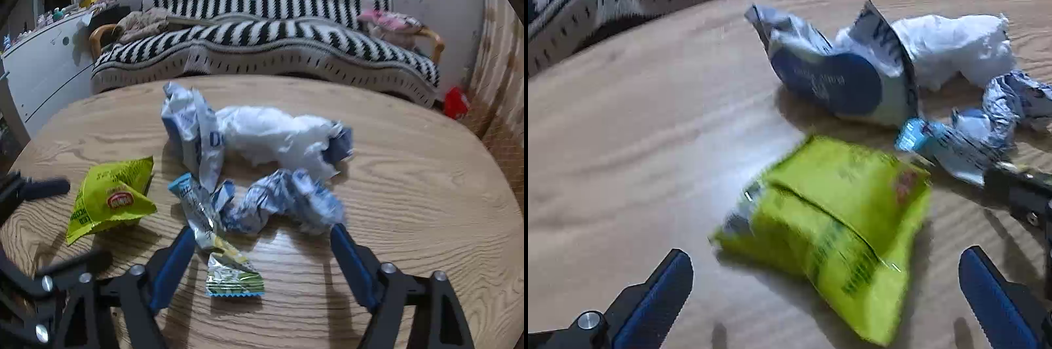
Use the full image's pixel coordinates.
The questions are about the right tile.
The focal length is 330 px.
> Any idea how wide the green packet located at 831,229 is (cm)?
Approx. 6.8 cm
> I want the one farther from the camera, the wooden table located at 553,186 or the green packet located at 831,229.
The wooden table
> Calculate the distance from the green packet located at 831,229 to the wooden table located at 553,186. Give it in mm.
Approx. 194 mm
